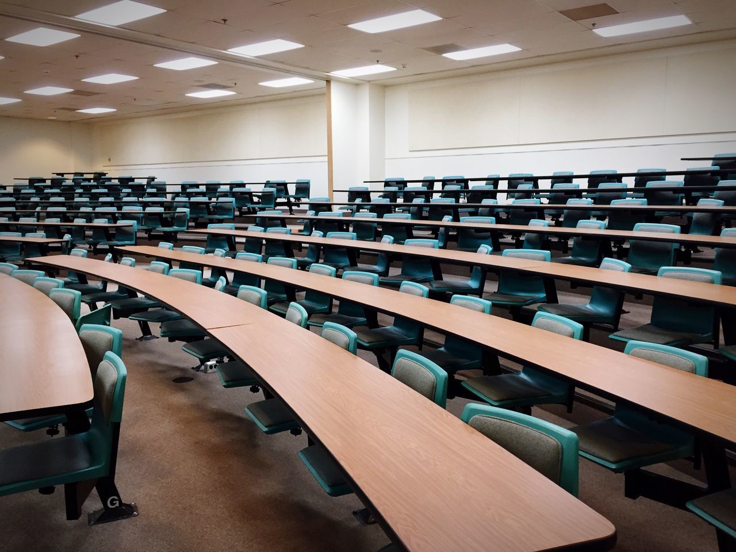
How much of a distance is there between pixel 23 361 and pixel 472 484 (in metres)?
2.21

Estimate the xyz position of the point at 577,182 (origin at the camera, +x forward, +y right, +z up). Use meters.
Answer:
(11.27, 4.12, 1.84)

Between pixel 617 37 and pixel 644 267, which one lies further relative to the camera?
pixel 617 37

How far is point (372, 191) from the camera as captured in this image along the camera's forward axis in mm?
10188

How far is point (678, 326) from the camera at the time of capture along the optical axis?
3758 millimetres

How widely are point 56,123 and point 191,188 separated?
7.22 metres

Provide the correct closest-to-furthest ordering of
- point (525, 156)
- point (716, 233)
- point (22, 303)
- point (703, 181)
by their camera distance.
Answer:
1. point (22, 303)
2. point (716, 233)
3. point (703, 181)
4. point (525, 156)

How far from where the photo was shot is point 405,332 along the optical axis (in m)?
4.16

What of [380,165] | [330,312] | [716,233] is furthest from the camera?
[380,165]

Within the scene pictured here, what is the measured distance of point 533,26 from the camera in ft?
28.5

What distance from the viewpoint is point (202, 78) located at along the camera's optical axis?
1260 centimetres

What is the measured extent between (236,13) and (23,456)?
716 centimetres

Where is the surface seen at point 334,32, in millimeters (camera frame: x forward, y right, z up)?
(8953, -517, 3805)

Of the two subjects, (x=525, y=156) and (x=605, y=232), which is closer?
(x=605, y=232)

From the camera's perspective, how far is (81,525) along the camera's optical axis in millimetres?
2570

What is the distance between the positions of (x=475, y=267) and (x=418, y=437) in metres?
3.63

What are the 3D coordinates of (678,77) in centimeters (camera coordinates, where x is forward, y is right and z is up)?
(992, 537, 343)

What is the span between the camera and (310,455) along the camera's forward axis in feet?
7.97

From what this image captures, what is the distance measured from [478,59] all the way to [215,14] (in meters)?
5.19

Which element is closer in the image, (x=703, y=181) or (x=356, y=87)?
(x=703, y=181)

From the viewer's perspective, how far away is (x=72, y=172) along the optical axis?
19500mm

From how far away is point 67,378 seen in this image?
2.47 meters

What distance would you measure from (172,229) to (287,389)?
8.50m
